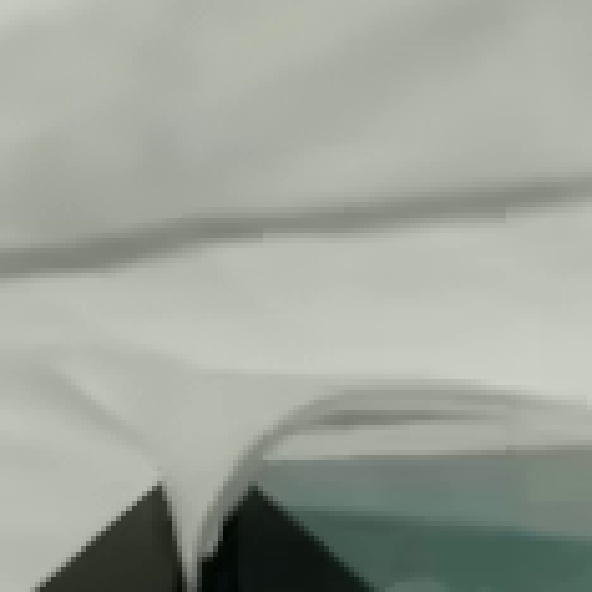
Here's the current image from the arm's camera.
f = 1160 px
Input: So how far away from us is the spot at pixel (255, 346) in this picture? Give it in centimeters.
Output: 30.3 cm
Input: please estimate depth for the spot at pixel (462, 346)
Give it in centimeters.
Output: 26.7 cm
Input: What's the distance from my viewpoint to the spot at pixel (437, 483)? Give it in centimeters.
Output: 28.0 cm
Input: Guess how far the spot at pixel (376, 513) is from the lens. Give it in centimeters.
Output: 29.0 cm
Input: Compute the depth of the spot at pixel (250, 331) in camera coordinates. Give it in centimeters.
Output: 30.3 cm
Input: I'd like the distance from the camera to the spot at pixel (442, 584). Give it in centimeters.
Output: 28.5 cm
